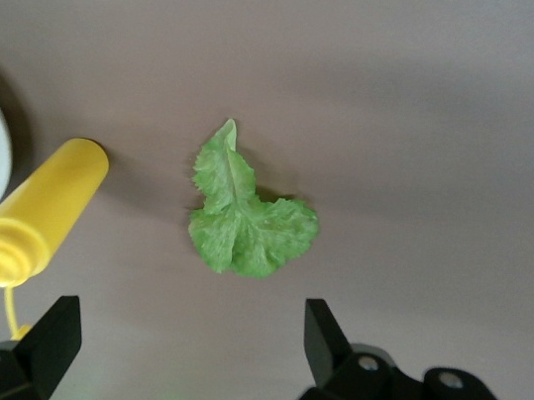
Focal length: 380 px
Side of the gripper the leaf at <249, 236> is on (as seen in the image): right
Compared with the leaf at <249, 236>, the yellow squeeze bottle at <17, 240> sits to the left in the photo.
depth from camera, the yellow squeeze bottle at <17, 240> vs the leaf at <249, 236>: closer
